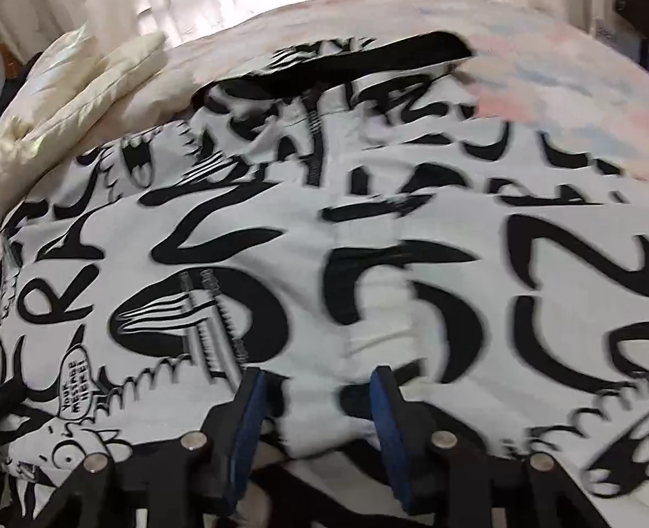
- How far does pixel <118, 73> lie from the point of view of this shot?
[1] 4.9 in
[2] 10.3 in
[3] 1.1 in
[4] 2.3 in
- 2
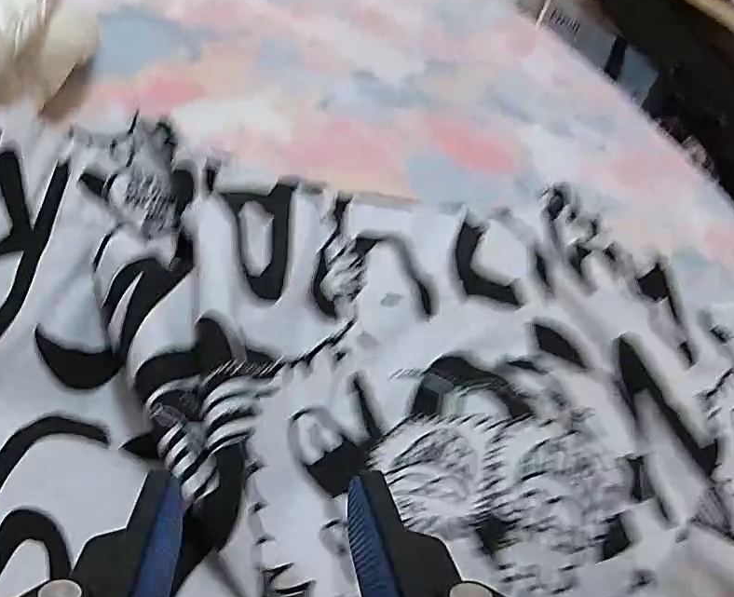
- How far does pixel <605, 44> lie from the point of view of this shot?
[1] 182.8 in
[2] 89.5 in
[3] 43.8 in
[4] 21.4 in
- 3
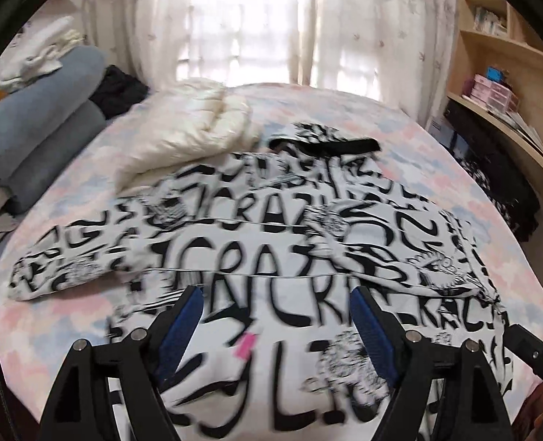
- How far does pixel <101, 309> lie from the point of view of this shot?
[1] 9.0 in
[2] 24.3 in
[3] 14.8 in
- 1
